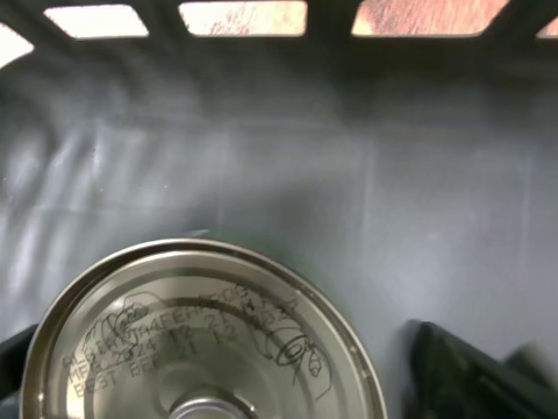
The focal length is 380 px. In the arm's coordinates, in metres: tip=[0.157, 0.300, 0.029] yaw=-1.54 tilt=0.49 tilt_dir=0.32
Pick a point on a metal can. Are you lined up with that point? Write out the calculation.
Metal can: pixel (188, 333)
Spot straight below the gripper: (230, 344)
Error right in the image: about -0.005 m
Error up in the image: about 0.008 m
Image right, in the arm's axes = (cos(yaw), sin(yaw)) = (cos(-1.54), sin(-1.54)) = (0.031, -1.000)
Image up, in the arm's axes = (-sin(yaw), cos(yaw)) = (1.000, 0.031)
Move = error right * image right + error up * image up = -0.005 * (0.031, -1.000) + 0.008 * (1.000, 0.031) = (0.008, 0.005) m
Target = tip + move = (0.157, 0.300) + (0.008, 0.005) = (0.165, 0.305) m
Distance to move = sqrt(0.008^2 + 0.005^2) = 0.009 m
Lined up (within 0.02 m)? 0.009 < 0.02, so yes
